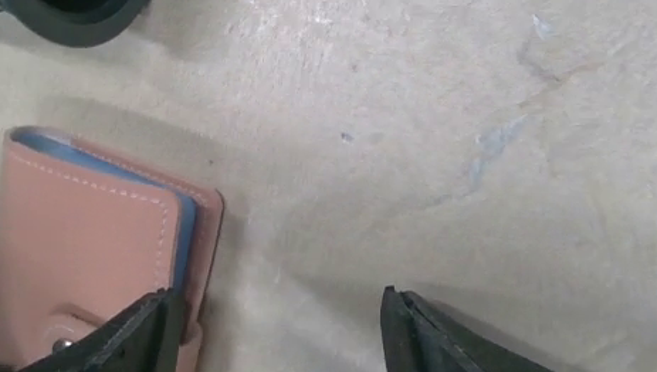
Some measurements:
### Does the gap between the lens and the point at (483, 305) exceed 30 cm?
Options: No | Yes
No

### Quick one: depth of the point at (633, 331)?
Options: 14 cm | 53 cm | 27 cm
14 cm

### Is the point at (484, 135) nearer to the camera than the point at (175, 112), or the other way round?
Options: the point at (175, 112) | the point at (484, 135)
the point at (484, 135)

